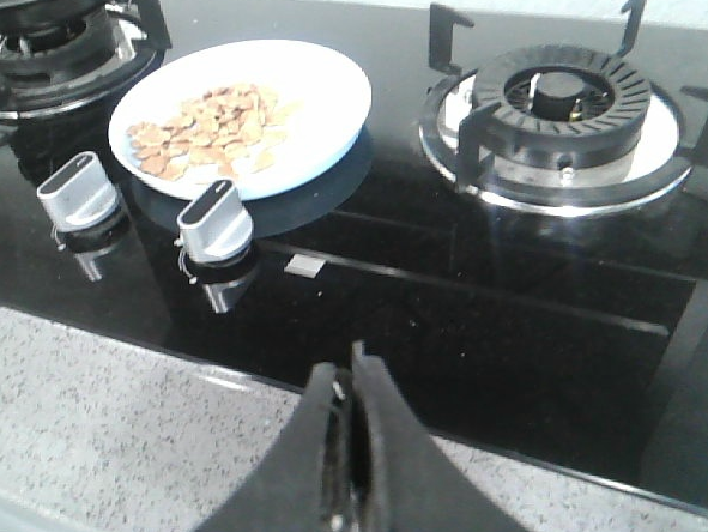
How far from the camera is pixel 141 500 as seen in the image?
10.00 inches

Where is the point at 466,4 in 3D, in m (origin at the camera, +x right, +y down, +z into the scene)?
(0.110, -0.255, 0.573)

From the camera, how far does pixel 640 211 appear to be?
0.349 metres

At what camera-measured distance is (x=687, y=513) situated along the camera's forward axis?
24.1 centimetres

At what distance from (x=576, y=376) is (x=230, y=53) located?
36.4 cm

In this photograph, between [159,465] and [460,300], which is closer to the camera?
[159,465]

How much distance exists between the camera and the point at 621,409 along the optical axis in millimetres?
267

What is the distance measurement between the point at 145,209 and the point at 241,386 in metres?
0.156

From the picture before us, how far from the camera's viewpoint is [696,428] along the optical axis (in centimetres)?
25.9

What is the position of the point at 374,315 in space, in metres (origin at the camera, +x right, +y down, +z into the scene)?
(0.011, 0.026, 0.310)

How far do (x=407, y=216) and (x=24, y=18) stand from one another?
322mm

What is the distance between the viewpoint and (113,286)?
33.7cm

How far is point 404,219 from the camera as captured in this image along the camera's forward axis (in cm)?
35.9

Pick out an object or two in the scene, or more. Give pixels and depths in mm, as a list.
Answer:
- meat (205, 130): 419 mm
- plate (320, 86): 452 mm

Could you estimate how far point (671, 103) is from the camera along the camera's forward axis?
1.311ft

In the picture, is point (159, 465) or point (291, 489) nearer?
point (291, 489)

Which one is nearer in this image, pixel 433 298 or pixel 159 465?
pixel 159 465

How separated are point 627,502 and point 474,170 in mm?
194
